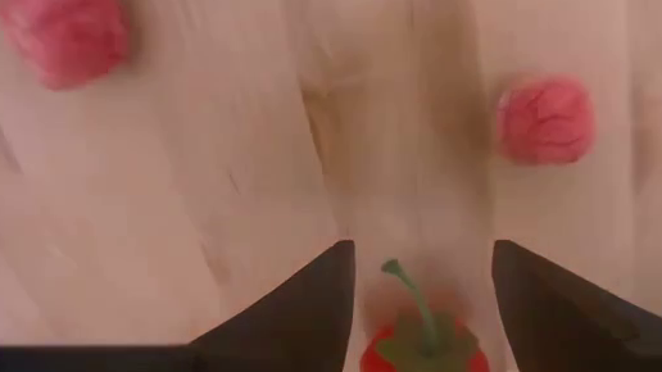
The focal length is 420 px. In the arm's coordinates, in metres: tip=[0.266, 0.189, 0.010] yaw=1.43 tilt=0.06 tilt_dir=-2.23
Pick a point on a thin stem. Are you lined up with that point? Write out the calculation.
Thin stem: pixel (391, 268)
Spot straight below the gripper: (428, 219)
Gap right in the image ~ -0.012 m
Gap up in the image ~ -0.018 m
Image right, in the arm's axes = (cos(yaw), sin(yaw)) = (cos(1.43), sin(1.43)) = (0.140, 0.990)
Image up, in the arm's axes = (-sin(yaw), cos(yaw)) = (-0.990, 0.140)
Move = gap right * image right + gap up * image up = -0.012 * (0.140, 0.990) + (-0.018) * (-0.990, 0.140) = (0.016, -0.014) m
Goal = tip + move = (0.266, 0.189) + (0.016, -0.014) = (0.282, 0.175) m
Length of the move = sqrt(0.016**2 + (-0.014)**2) = 0.021 m
Lined up (within 0.02 m)? 0.021 >= 0.02, so no
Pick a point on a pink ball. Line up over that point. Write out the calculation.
Pink ball: pixel (58, 8)
Spot straight below the gripper: (428, 219)
Gap right in the image ~ -0.091 m
Gap up in the image ~ 0.060 m
Image right, in the arm's axes = (cos(yaw), sin(yaw)) = (cos(1.43), sin(1.43)) = (0.140, 0.990)
Image up, in the arm's axes = (-sin(yaw), cos(yaw)) = (-0.990, 0.140)
Move = gap right * image right + gap up * image up = -0.091 * (0.140, 0.990) + 0.060 * (-0.990, 0.140) = (-0.072, -0.082) m
Goal = tip + move = (0.266, 0.189) + (-0.072, -0.082) = (0.194, 0.107) m
Length of the move = sqrt((-0.072)**2 + (-0.082)**2) = 0.109 m
Lined up before the move (within 0.02 m)? 0.109 >= 0.02, so no
